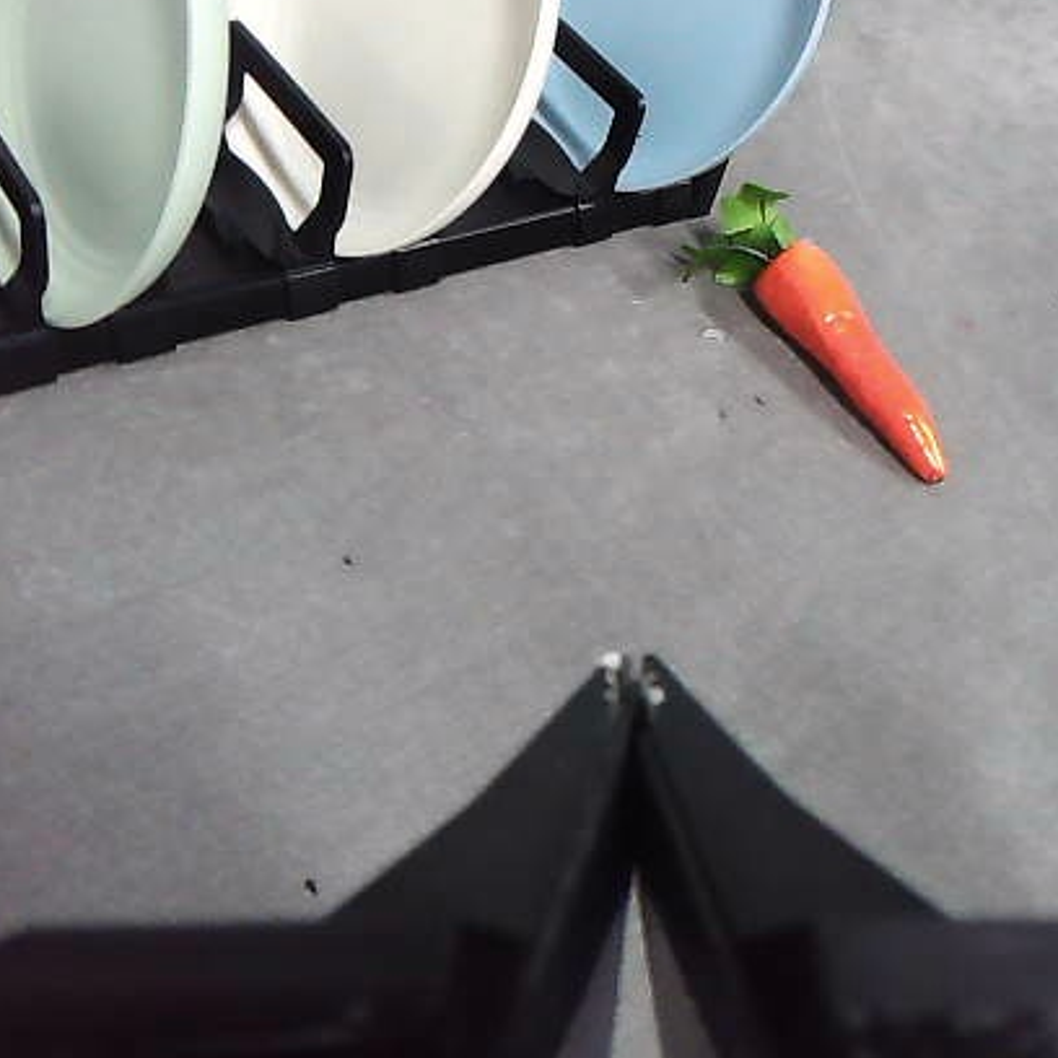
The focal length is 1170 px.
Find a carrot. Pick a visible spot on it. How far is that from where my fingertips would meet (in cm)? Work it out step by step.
Where the fingertips would meet: pixel (630, 696), depth ≈ 13.3 cm
Carrot: pixel (758, 255), depth ≈ 60.1 cm
Forward = object depth - fingertip depth = 60.1 - 13.3 = 46.8 cm
Right of the fingertips ≈ 6.5 cm
Down from the fingertips ≈ -13.1 cm
Straight-line distance = √(forward² + right² + down²) = √(46.8² + 6.5² + (-13.1)²) = 49.0 cm
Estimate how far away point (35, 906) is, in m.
0.330
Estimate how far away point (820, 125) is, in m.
0.754
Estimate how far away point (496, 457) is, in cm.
48.7
